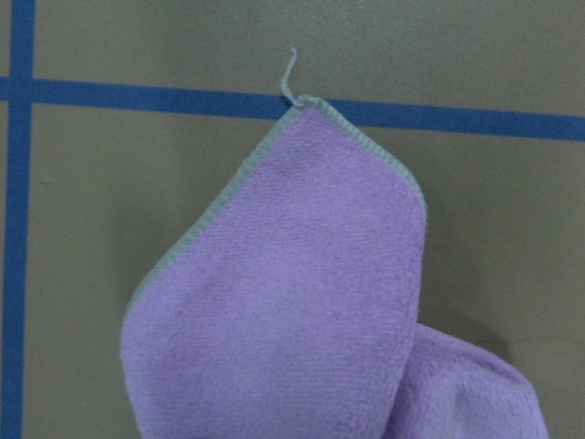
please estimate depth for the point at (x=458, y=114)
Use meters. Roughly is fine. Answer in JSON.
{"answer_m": 0.18}

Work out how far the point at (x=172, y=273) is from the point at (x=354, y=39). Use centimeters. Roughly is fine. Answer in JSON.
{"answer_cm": 12}

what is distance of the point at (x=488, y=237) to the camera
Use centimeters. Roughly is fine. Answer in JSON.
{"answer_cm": 18}

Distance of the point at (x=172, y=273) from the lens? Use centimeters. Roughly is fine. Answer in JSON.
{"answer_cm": 17}

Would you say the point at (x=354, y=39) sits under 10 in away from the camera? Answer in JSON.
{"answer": true}

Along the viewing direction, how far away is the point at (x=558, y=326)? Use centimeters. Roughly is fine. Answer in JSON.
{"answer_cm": 18}

